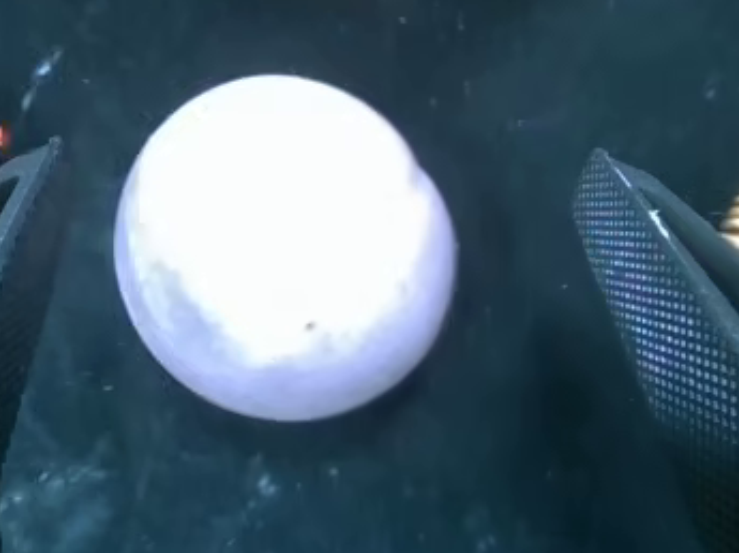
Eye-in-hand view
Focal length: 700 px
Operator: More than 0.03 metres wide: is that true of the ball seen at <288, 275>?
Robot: Yep
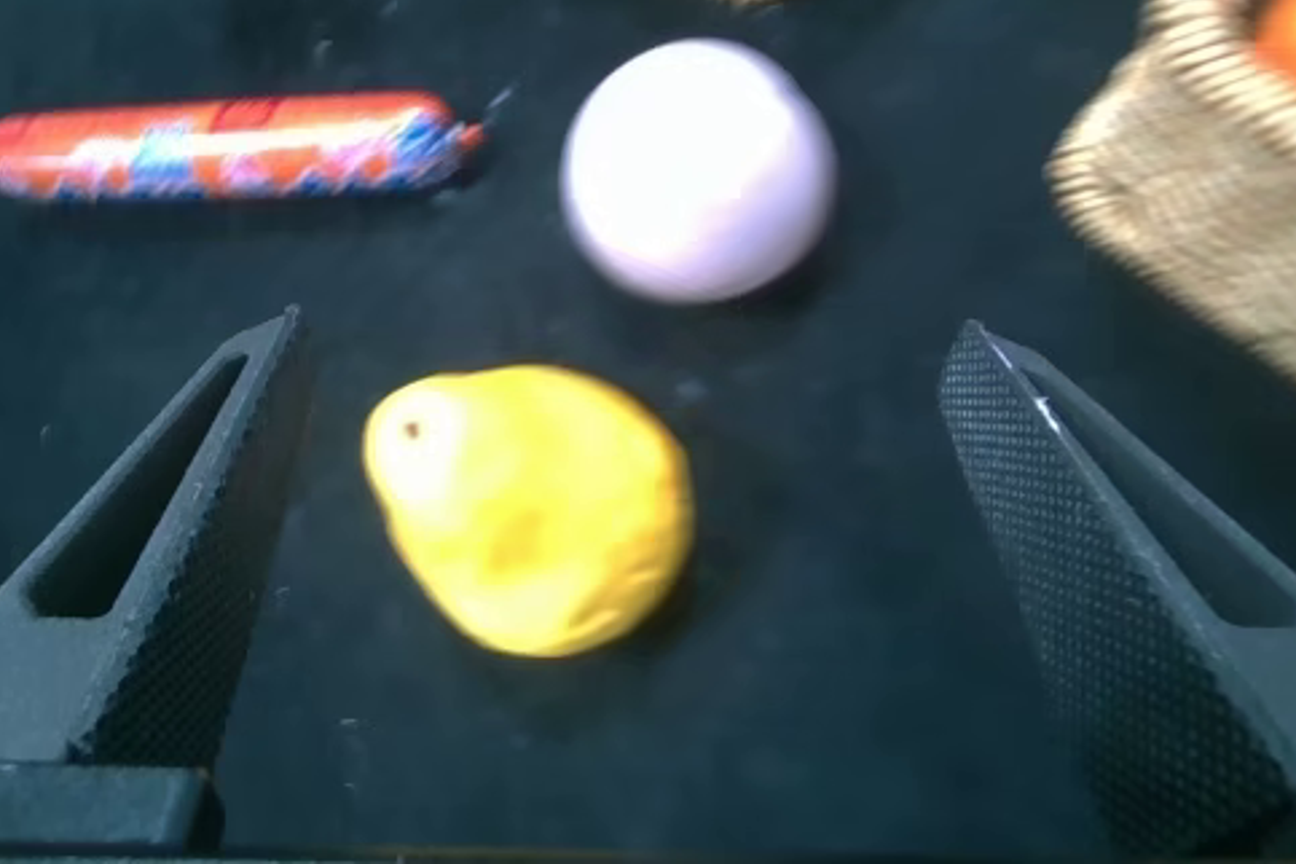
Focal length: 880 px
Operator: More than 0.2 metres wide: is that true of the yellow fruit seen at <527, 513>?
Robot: Nope
